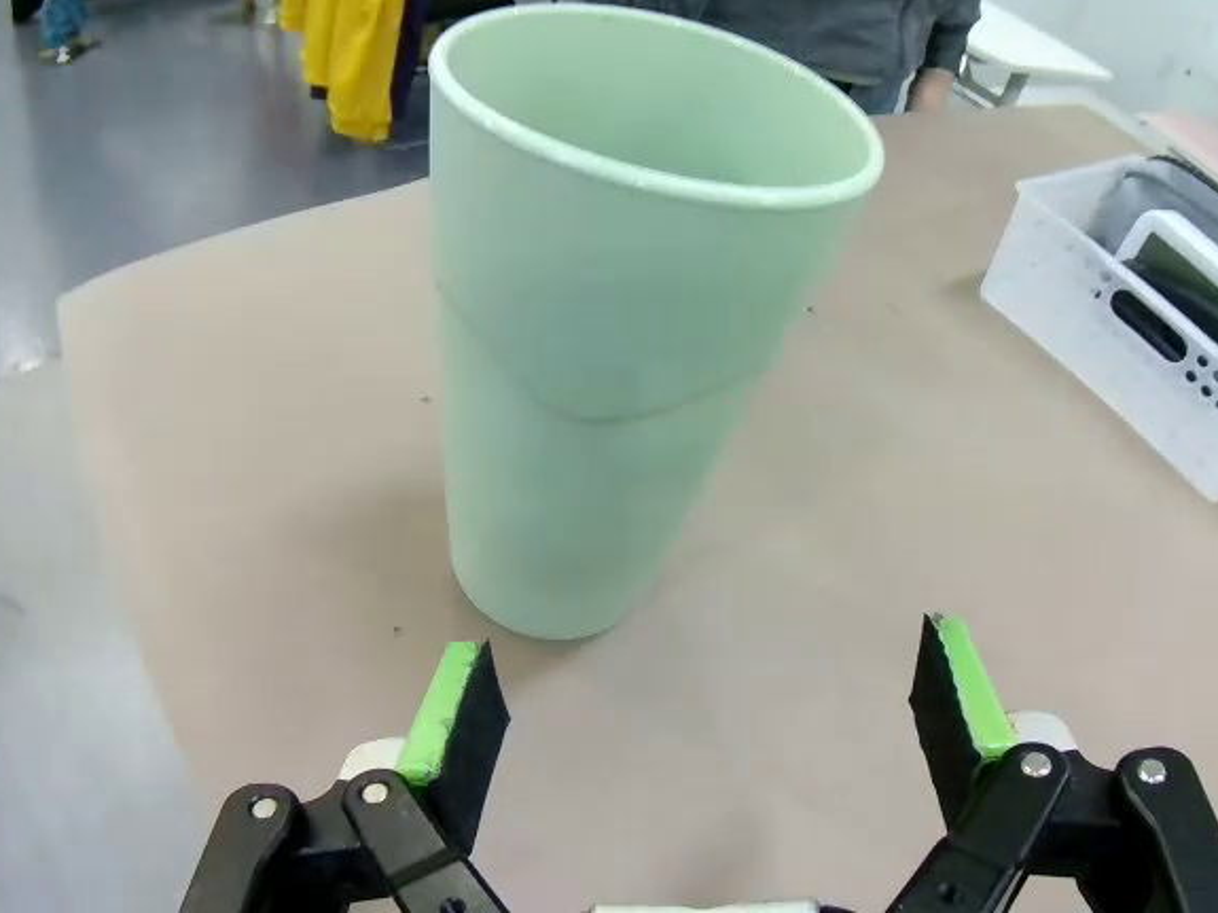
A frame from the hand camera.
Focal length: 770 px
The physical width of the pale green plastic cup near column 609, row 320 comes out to 7.1 centimeters.
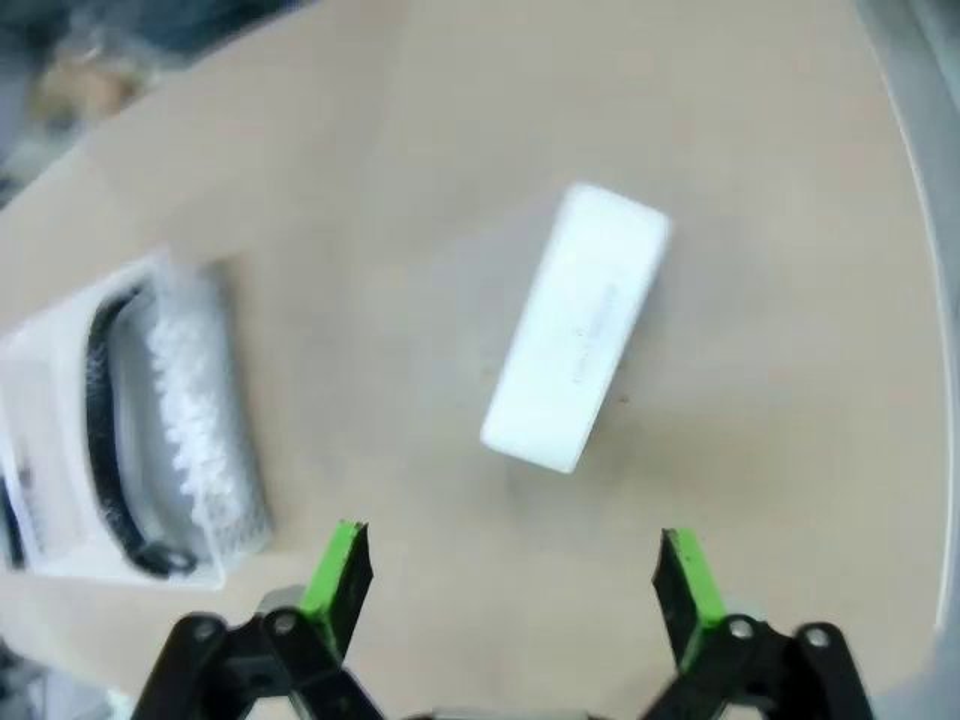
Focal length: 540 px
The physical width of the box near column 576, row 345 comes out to 4.8 centimeters.
